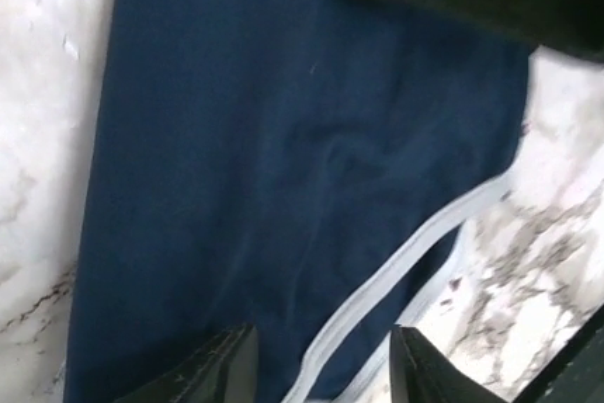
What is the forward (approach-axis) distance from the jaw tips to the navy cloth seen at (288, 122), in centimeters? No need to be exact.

Roughly 5 centimeters.

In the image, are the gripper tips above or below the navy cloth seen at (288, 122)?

In the image, the gripper tips are below the navy cloth seen at (288, 122).

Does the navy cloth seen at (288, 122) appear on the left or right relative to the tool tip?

I'd say left.

